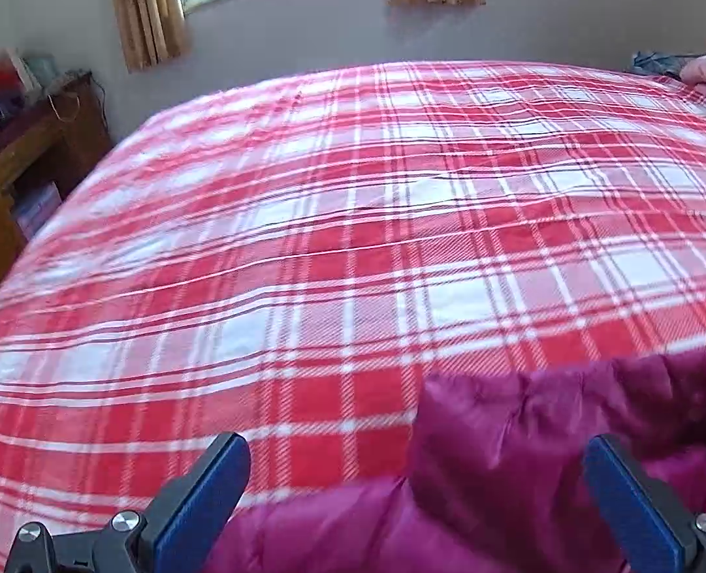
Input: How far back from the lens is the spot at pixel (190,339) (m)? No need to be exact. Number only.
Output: 0.30
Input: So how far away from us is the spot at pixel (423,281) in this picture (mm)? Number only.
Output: 303
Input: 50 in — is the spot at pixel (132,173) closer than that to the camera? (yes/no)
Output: Yes
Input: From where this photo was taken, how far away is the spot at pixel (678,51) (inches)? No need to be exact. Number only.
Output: 47
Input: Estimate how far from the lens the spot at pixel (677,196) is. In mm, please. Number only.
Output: 344
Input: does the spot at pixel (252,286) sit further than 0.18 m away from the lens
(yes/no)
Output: Yes
